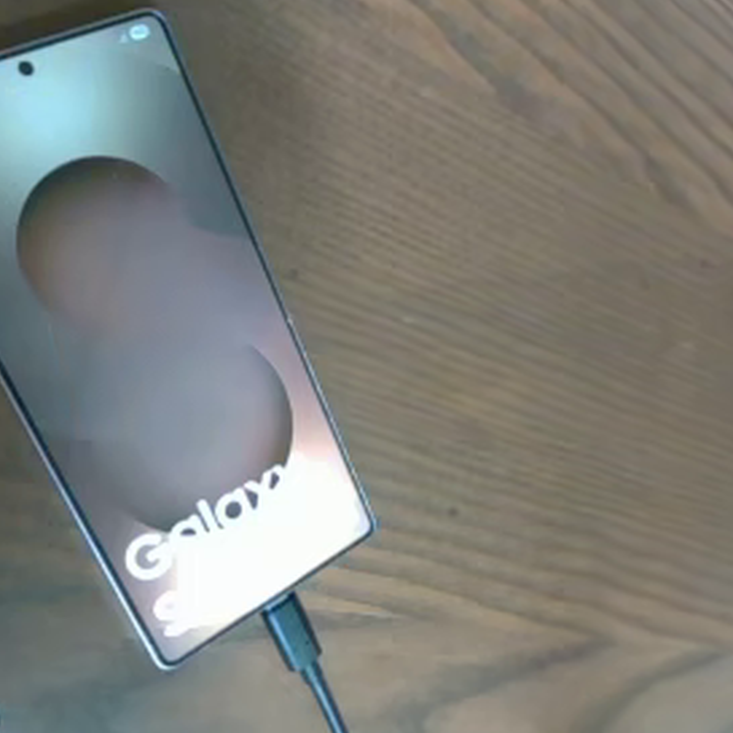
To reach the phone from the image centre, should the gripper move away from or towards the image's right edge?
Away from.
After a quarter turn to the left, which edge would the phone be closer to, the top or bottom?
Bottom.
